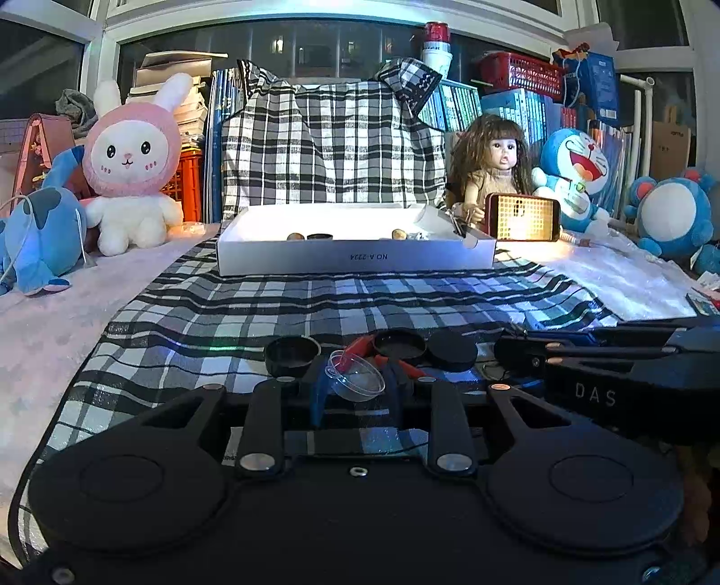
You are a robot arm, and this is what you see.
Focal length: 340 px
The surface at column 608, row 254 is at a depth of 0.45 metres.
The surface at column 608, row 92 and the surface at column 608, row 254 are 0.54 metres apart.
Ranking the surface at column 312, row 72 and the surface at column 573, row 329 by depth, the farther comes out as the surface at column 312, row 72.
